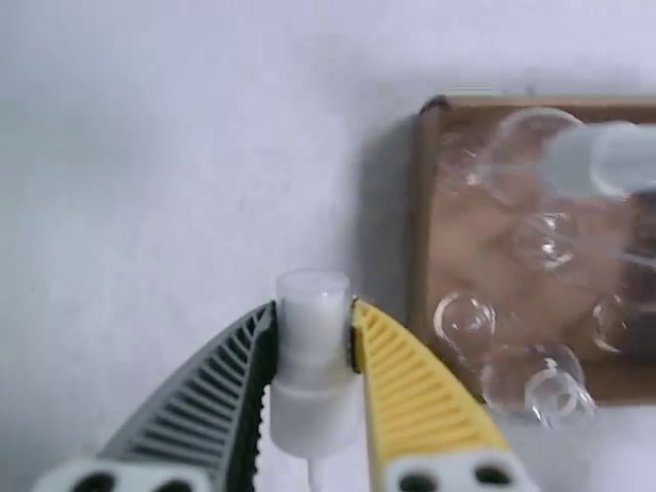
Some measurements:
Between the spot at pixel (205, 360) and the spot at pixel (207, 181), the nearer to the camera turns out to be the spot at pixel (205, 360).
From the spot at pixel (207, 181) to the spot at pixel (423, 150) it is 12 centimetres.
The spot at pixel (109, 377) and the spot at pixel (256, 243) are 12 centimetres apart.
